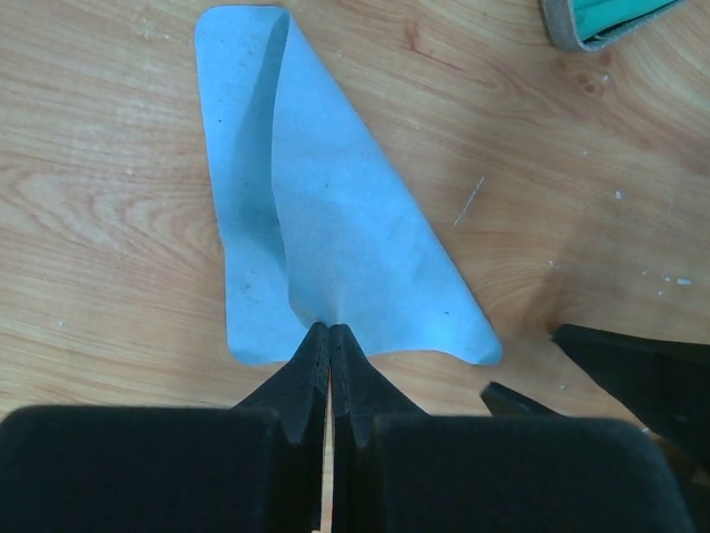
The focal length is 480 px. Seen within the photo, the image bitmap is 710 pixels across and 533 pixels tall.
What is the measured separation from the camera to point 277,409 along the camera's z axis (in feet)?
0.260

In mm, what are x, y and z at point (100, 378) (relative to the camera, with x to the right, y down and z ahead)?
(-102, 45, 186)

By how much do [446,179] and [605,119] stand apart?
0.229 ft

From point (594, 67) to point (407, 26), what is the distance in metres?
0.077

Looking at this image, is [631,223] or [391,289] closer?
[391,289]

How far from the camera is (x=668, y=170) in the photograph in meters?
0.214

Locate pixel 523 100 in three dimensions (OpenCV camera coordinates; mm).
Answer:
(63, -63, 184)

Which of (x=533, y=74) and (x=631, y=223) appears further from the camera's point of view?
(x=631, y=223)

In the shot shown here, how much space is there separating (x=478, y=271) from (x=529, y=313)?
0.038 meters

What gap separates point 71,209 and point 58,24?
5.7cm

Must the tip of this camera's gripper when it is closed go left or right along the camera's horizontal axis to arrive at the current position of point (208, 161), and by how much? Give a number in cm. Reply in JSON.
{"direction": "left", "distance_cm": 4.3}

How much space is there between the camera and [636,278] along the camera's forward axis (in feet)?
0.771

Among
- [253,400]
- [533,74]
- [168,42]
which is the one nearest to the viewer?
[253,400]

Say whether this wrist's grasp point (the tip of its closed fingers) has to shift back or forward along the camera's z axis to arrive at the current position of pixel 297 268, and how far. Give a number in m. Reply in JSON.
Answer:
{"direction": "forward", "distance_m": 0.036}

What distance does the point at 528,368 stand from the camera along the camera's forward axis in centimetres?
24.2

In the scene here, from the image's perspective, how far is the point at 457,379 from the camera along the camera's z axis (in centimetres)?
23.3

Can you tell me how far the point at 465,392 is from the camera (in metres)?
0.238

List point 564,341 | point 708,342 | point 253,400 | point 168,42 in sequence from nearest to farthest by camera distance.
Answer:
point 253,400, point 168,42, point 564,341, point 708,342

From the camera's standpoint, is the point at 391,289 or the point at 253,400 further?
the point at 391,289

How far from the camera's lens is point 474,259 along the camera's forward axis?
0.680ft

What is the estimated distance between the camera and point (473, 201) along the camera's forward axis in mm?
196

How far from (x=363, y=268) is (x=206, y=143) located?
7.4 cm

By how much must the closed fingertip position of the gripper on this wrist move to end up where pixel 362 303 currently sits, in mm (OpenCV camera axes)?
(10, -5, 48)

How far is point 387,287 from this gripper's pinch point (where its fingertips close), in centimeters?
5.3

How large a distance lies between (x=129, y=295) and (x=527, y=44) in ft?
0.567

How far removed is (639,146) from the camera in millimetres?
205

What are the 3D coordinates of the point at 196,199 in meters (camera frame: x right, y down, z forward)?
(-0.056, -0.024, 0.167)
